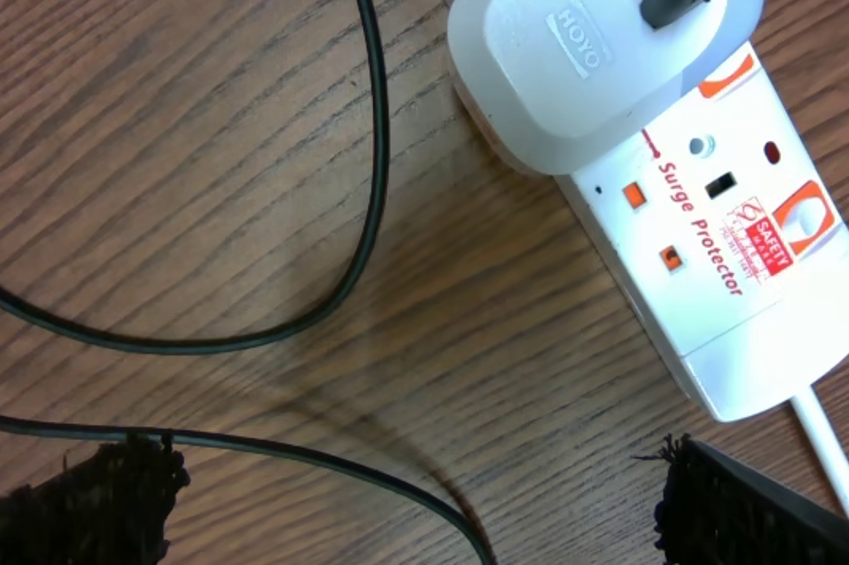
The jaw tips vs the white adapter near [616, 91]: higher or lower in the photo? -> The jaw tips are lower in the photo.
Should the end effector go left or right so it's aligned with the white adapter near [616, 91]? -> The white adapter near [616, 91]? right.
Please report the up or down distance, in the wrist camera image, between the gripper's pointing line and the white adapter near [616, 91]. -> About 6.2 centimetres up.
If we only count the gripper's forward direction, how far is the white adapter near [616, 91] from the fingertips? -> 4.7 centimetres.
